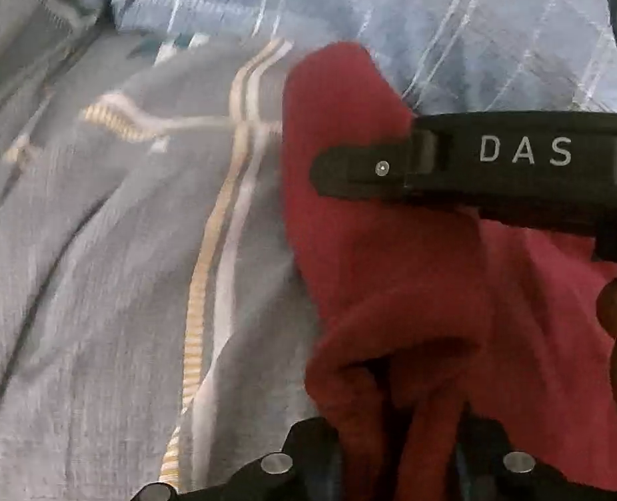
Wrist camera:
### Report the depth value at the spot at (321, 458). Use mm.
Approx. 84 mm.

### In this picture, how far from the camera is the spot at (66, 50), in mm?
Approx. 217 mm.

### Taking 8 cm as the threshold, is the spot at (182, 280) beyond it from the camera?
Yes.

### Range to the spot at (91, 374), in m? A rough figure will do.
Approx. 0.12 m.

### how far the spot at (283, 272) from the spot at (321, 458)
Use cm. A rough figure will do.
Approx. 10 cm.

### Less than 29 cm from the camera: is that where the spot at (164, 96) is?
Yes.

